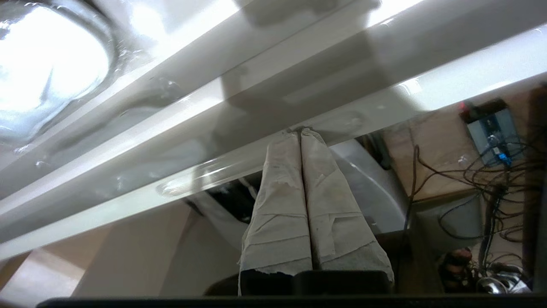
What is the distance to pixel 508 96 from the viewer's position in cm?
69.9

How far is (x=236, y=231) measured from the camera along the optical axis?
33.27 inches

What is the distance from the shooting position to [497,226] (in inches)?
38.14

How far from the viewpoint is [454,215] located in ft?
3.190

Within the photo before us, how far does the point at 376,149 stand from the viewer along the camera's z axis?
2.068 ft

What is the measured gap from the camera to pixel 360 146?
0.611 m
